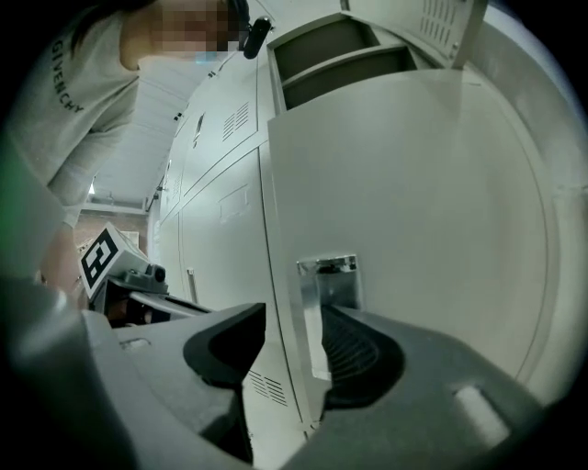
How far off is point column 279, row 360 from whoever took this picture (cm)?
Answer: 13.5 cm.
How far off is point column 253, row 208 from whoever took this picture (cm)?
Answer: 16.3 cm.
How far off is point column 288, row 330 from whoever took this picture (cm)?
Answer: 13.1 cm.
How far off is point column 258, row 169 from whoever took this picture (cm)?
Answer: 16.4 cm.
